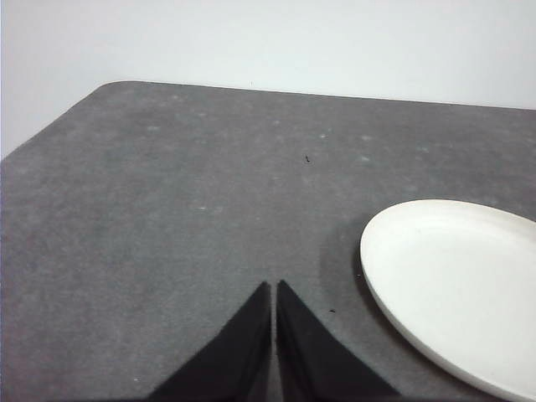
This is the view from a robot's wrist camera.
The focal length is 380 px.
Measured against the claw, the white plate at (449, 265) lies right.
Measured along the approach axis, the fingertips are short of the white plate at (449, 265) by 17.8 cm.
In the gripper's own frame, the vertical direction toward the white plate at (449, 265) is down.
